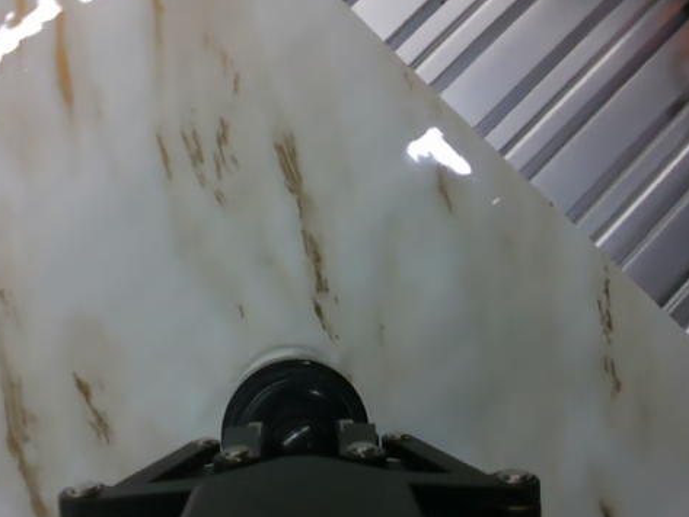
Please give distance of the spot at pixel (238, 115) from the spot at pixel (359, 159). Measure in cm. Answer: 7.9 centimetres
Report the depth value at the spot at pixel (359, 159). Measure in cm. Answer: 40.9 centimetres
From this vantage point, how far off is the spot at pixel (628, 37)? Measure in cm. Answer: 43.8 centimetres
